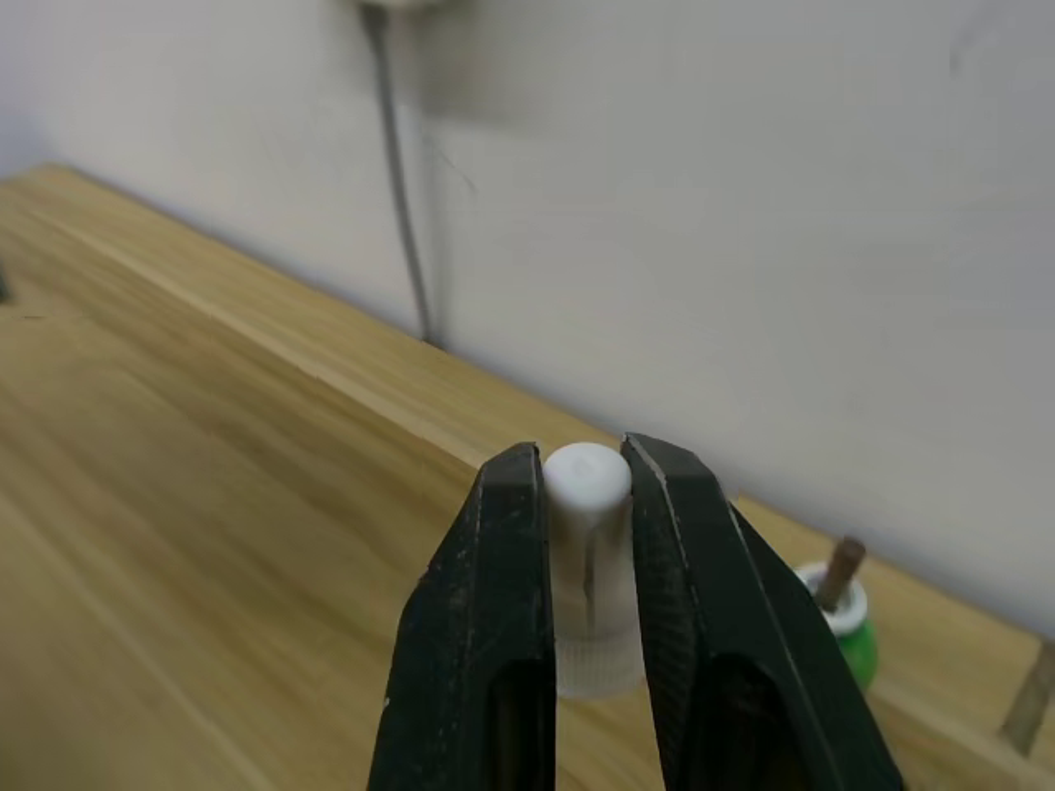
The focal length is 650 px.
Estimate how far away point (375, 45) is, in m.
0.289
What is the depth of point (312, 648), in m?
0.229
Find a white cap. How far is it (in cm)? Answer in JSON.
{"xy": [589, 569], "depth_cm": 9.3}
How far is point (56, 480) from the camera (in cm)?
29.4
